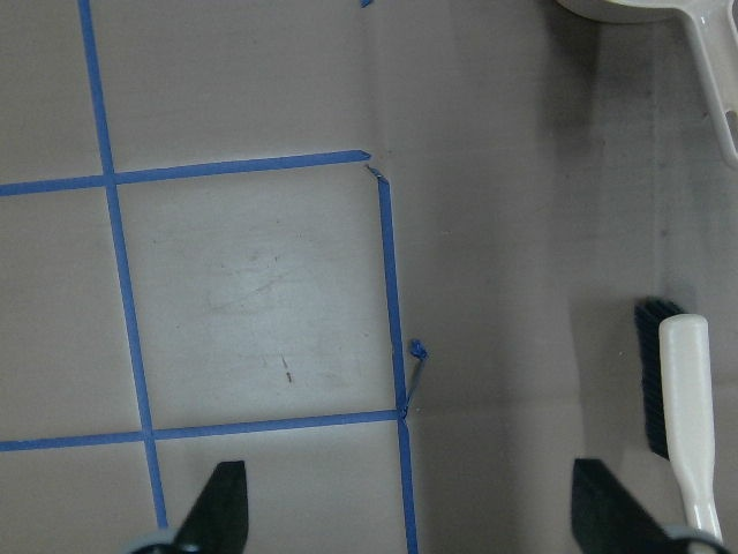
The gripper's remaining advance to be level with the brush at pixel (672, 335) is 27.2 cm.
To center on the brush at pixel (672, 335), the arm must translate right.
